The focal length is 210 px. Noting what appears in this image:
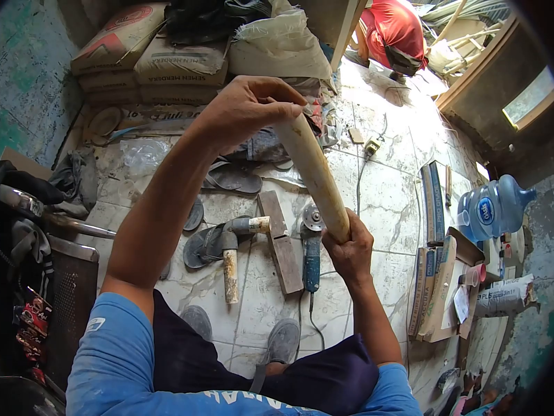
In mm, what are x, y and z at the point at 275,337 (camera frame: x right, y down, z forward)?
(5, 414, 592)

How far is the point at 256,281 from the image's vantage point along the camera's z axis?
0.677 metres

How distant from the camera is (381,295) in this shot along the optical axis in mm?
742

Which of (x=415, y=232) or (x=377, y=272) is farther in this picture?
(x=415, y=232)

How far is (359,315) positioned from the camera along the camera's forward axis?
34.8cm

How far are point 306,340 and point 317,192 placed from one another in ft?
2.015

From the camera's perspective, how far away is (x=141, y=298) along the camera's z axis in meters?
0.224

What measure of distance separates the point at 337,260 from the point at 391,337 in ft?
0.679

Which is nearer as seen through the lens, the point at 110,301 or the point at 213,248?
the point at 110,301

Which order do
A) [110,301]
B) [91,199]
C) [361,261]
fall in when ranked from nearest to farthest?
[110,301] → [361,261] → [91,199]

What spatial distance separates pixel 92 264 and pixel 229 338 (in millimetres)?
500

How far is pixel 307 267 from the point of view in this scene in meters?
0.663

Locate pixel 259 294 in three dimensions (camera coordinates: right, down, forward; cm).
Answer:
(-5.3, 28.8, 66.6)

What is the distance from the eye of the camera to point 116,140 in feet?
2.350

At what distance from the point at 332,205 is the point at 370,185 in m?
0.650

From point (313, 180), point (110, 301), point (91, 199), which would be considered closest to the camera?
point (110, 301)

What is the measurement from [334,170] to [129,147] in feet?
2.863

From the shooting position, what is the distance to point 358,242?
13.04 inches

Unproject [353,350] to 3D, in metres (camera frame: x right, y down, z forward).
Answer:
(0.141, 0.247, 0.297)

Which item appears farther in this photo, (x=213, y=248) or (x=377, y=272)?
(x=377, y=272)

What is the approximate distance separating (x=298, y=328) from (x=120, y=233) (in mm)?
610

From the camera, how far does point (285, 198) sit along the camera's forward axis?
76.8 centimetres

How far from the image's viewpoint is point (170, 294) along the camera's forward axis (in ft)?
2.009
